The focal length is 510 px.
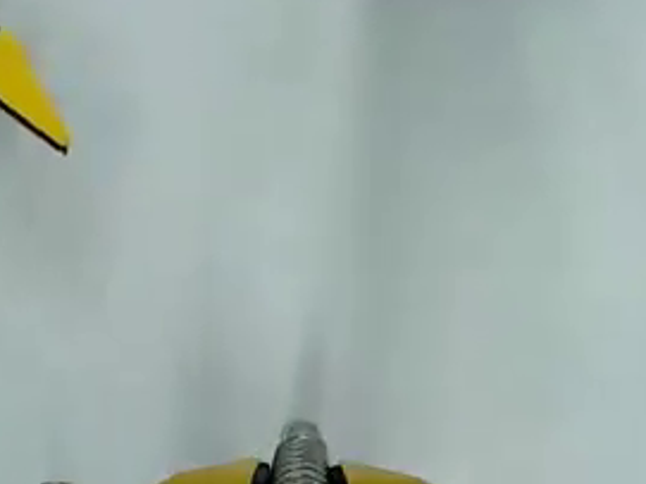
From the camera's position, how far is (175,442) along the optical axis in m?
0.20

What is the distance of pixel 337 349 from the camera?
225 mm

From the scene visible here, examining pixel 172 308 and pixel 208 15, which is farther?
pixel 208 15

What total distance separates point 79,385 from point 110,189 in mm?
98

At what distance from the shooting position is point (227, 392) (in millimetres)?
215

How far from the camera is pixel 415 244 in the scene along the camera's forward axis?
0.803 feet

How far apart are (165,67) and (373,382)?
0.20 meters

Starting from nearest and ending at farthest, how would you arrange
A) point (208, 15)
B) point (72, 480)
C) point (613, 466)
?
point (72, 480), point (613, 466), point (208, 15)

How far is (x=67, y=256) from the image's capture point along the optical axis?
0.23 meters

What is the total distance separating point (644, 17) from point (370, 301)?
0.34m

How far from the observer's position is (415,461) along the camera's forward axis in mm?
213

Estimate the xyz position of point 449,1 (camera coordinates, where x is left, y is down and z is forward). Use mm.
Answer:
(-85, -158, 300)

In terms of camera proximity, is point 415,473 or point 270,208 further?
point 270,208

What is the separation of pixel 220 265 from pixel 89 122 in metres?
0.11

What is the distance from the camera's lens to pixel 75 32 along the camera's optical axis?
0.27 metres

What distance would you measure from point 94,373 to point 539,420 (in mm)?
215

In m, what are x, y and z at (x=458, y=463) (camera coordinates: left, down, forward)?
(-0.064, 0.102, 0.214)

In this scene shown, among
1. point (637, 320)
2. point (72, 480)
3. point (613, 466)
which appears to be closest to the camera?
point (72, 480)

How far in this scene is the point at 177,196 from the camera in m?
0.24

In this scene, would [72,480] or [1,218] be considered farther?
[1,218]

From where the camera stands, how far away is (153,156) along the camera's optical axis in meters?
0.25

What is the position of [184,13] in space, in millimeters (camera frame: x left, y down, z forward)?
(82, -140, 278)

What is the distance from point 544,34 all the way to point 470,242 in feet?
0.55
